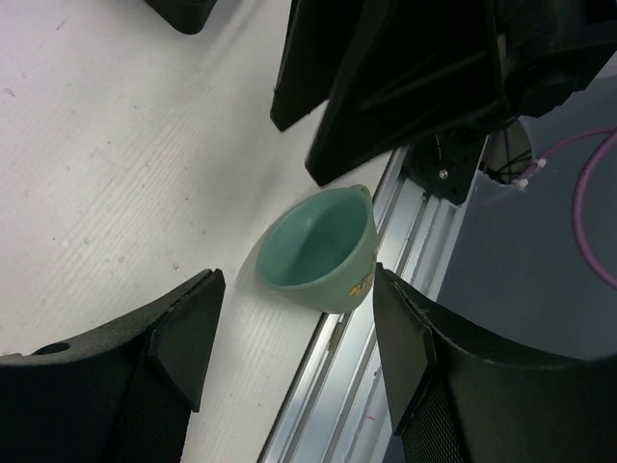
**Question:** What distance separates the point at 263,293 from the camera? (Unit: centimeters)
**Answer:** 28.4 cm.

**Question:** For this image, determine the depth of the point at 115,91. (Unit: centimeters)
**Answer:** 27.4 cm.

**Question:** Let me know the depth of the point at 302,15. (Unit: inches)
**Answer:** 6.9 in.

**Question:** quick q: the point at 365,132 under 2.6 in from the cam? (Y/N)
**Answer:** N.

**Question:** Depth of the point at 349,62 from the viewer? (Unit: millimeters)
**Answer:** 133 mm.

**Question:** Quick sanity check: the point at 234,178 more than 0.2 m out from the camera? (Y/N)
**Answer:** Y.

